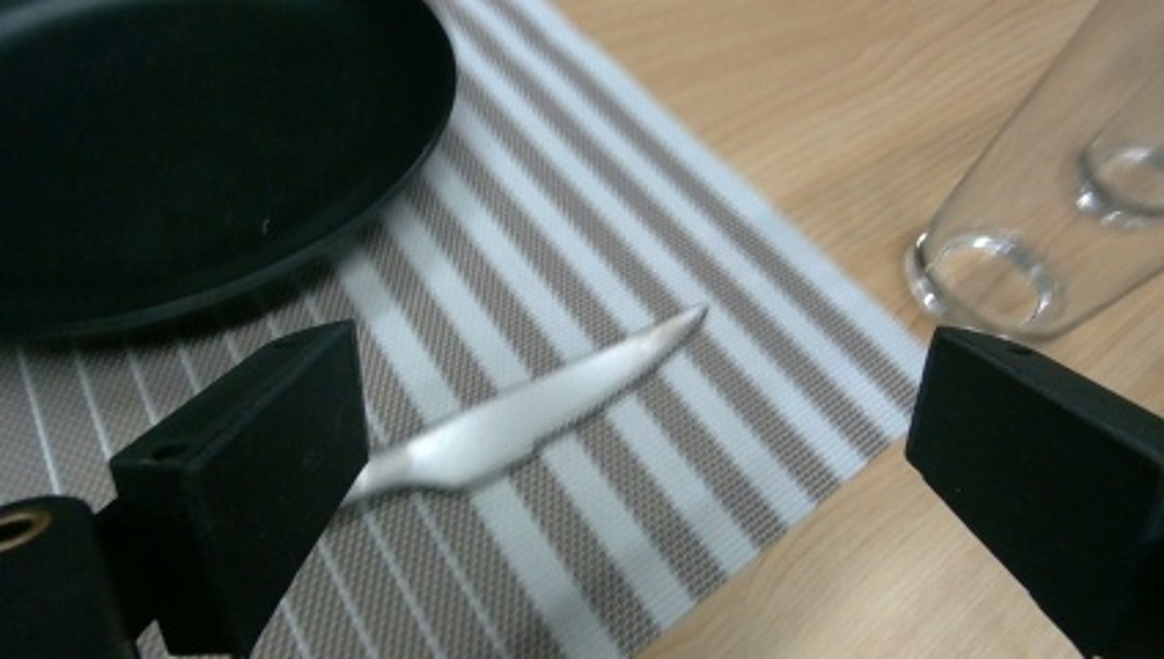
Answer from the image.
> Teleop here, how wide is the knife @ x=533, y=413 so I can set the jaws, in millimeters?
Approximately 19mm.
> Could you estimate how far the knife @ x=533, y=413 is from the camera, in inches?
Somewhere near 6.8in.
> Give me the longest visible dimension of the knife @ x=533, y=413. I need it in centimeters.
It comes to about 10.4cm.
